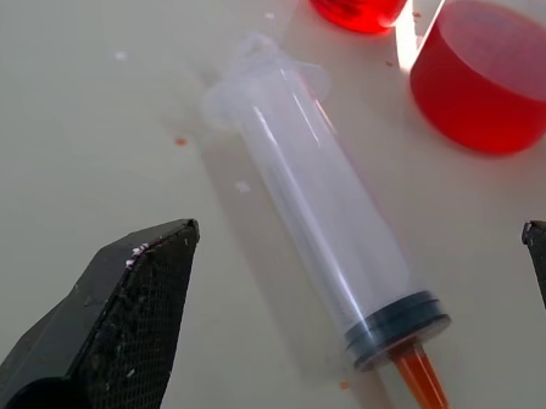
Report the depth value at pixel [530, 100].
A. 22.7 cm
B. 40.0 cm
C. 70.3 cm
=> A
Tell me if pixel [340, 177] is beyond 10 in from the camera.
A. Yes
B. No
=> B
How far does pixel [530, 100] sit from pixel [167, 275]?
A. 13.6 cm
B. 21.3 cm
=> B
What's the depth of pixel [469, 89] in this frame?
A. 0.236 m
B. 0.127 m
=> A
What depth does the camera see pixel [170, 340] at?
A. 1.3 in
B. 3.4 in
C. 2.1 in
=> B
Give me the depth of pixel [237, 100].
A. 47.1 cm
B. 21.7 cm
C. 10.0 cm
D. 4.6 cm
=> B
